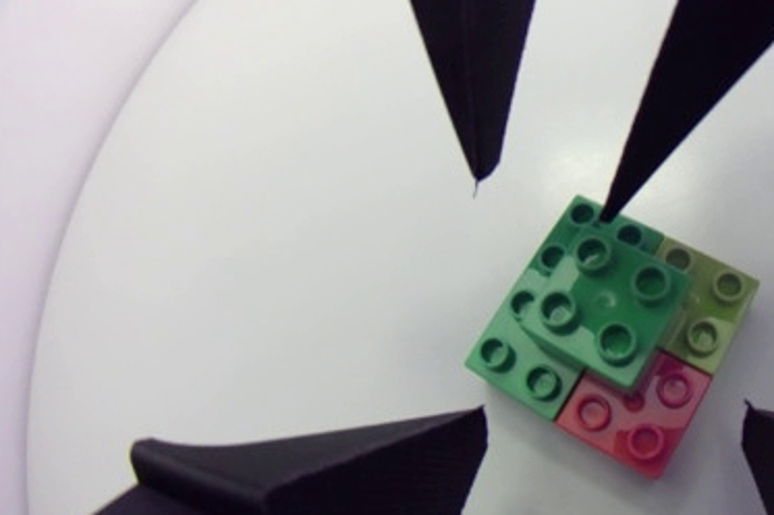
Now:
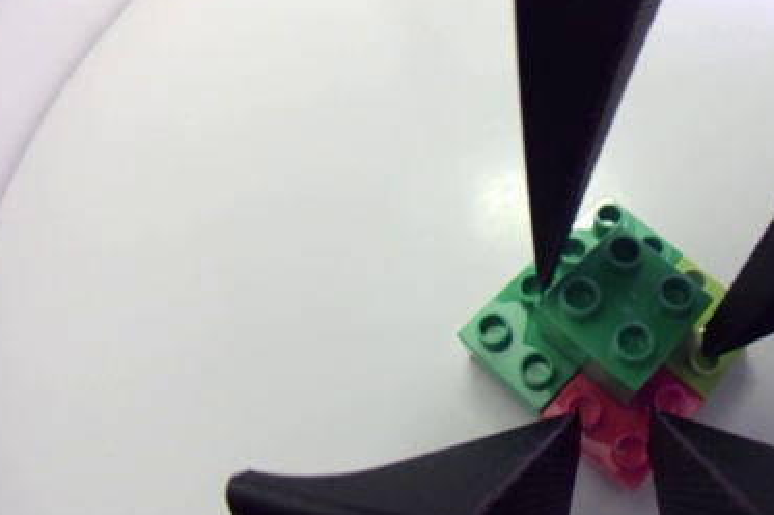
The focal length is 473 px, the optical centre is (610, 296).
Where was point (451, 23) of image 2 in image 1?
hidden
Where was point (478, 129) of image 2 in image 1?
hidden
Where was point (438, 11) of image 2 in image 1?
hidden
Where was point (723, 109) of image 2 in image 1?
hidden
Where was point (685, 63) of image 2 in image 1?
hidden
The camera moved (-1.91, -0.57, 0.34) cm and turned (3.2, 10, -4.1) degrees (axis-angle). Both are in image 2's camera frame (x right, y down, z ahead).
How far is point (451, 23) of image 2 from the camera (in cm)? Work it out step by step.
Same point in image 1: hidden, so can't triangulate
Depth by eye ≈ 20.6 cm
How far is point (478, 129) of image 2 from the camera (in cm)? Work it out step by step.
Same point in image 1: hidden, so can't triangulate
Depth by eye ≈ 17.6 cm
